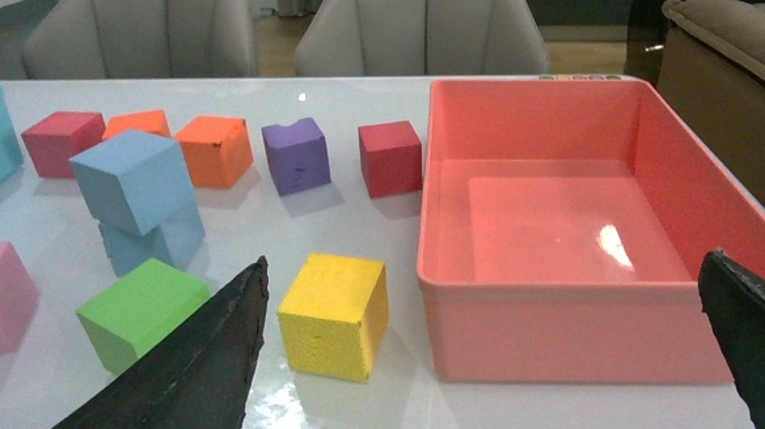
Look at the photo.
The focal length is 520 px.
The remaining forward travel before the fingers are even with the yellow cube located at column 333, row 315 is 6.7 in.
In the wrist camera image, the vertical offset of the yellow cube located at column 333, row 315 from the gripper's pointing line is 7.8 in down.
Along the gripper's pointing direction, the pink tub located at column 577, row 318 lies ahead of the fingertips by 6.2 in.
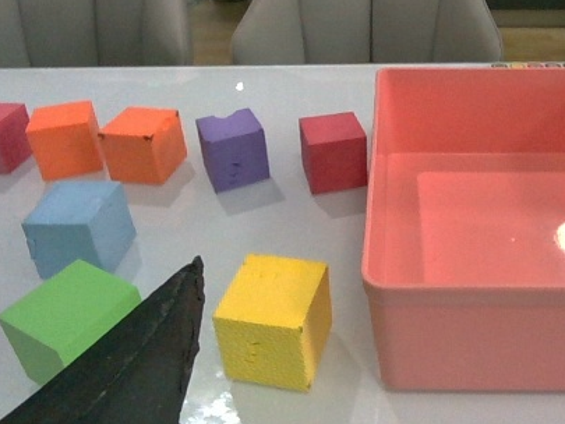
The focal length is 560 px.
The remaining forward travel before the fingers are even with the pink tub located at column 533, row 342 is 6.2 in.
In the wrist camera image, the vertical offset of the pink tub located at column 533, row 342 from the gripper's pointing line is 8.0 in down.
